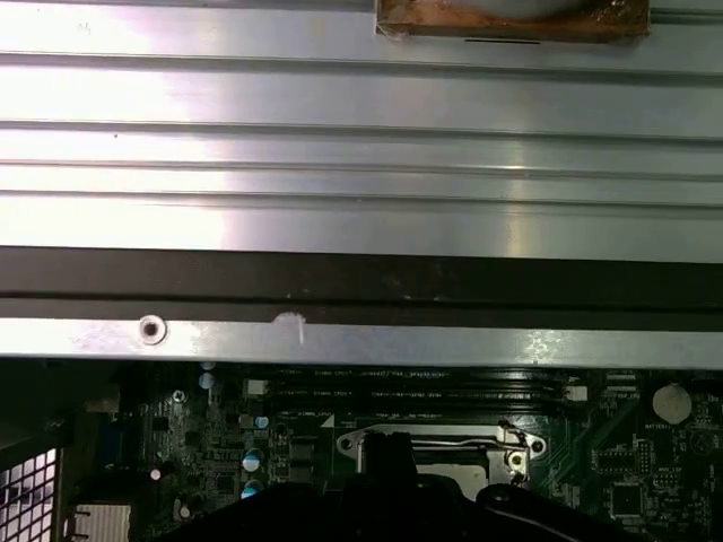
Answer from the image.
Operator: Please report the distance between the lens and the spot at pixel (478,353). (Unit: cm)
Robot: 7.6
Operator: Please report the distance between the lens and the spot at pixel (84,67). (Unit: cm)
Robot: 25.0
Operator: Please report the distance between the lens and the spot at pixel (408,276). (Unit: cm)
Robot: 7.5
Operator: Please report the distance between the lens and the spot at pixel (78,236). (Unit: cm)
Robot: 23.9
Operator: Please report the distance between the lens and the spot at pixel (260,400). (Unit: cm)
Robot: 20.9
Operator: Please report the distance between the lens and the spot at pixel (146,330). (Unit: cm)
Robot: 7.5
